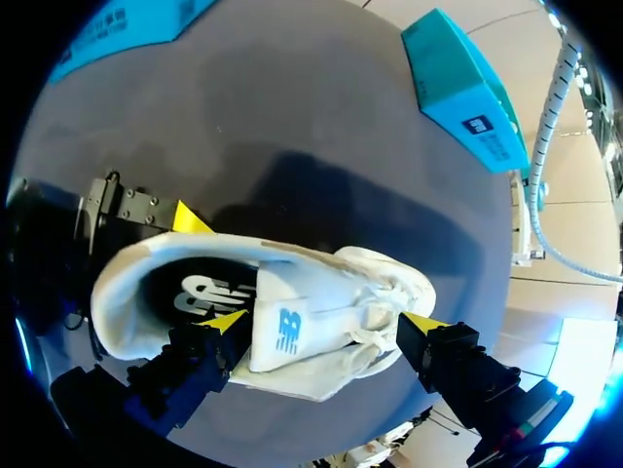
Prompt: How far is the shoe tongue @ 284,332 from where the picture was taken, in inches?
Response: 3.6 inches

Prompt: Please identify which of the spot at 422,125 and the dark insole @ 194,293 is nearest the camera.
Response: the dark insole @ 194,293

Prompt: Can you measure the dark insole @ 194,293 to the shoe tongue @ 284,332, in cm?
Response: 7.4 centimeters

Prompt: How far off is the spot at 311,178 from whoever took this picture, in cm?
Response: 20.0 centimeters

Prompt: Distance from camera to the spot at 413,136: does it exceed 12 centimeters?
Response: yes

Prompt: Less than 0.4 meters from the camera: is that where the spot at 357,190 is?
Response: yes

